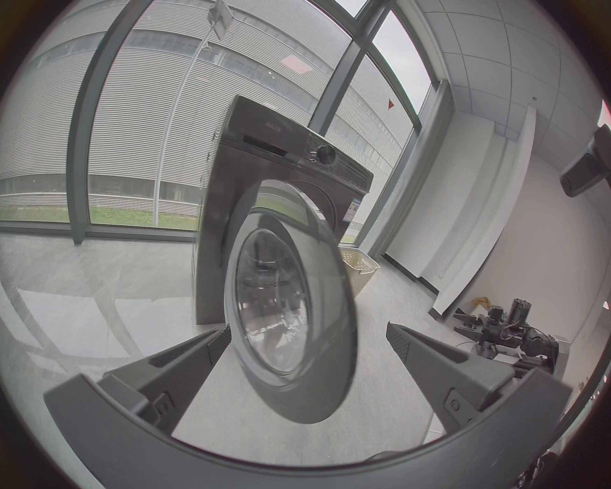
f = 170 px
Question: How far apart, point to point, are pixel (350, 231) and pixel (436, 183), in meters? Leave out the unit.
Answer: 1.55

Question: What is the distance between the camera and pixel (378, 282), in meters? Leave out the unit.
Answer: 1.75

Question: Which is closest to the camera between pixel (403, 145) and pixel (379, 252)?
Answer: pixel (403, 145)

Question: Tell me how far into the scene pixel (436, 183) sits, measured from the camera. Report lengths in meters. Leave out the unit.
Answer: 1.99

